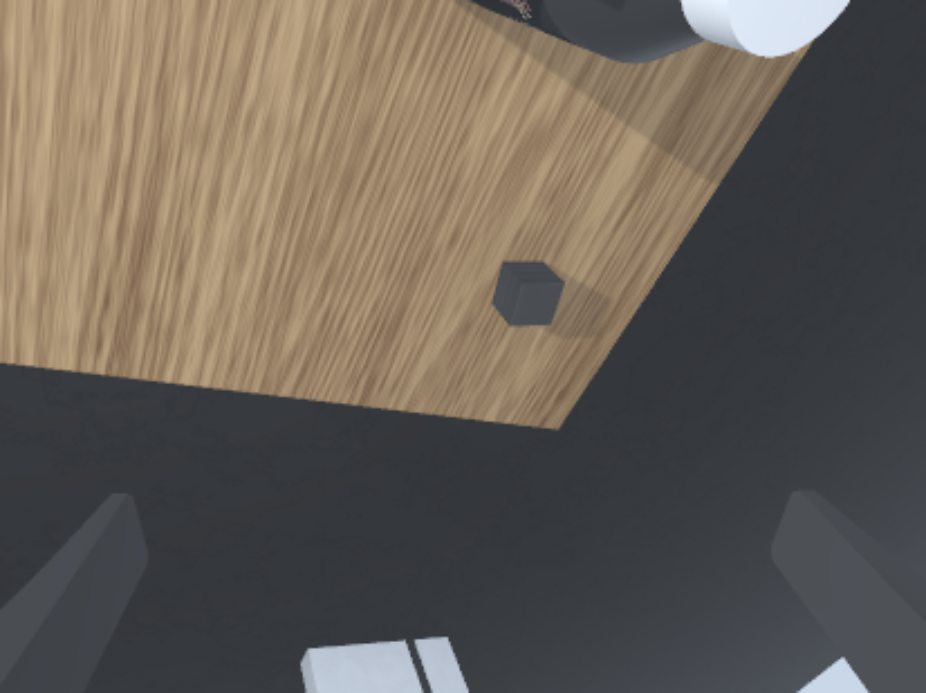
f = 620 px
Lateral offset, tool tip to the block, in centimeters? Tell me briefly.
Answer: Should be 4 cm right.
Distance and direction, both horizontal and vertical, from the gripper's aim to point column 308, row 122, in centimeters? Tell me briefly.
Answer: Approximately 4 cm left and 5 cm up.
Which direction and how far sideways to align the fingertips with point column 516, row 366, in centimeters? Tell me briefly.
Answer: 5 cm right to line up with point column 516, row 366.
How far forward must the end effector still travel before its fingertips draw level with the block, in centimeters? Answer in a sentence.
Answer: I'd say 18 cm.
Point column 308, row 122: how far in front of the fingers, along the direction the hand points, in centimeters? Tell me briefly.
Answer: Approximately 16 cm.
How far in front of the tool tip does point column 516, row 366 sit along the approach axis, ignoring sideways offset, in centimeters? Tell me briefly.
Answer: Approximately 21 cm.
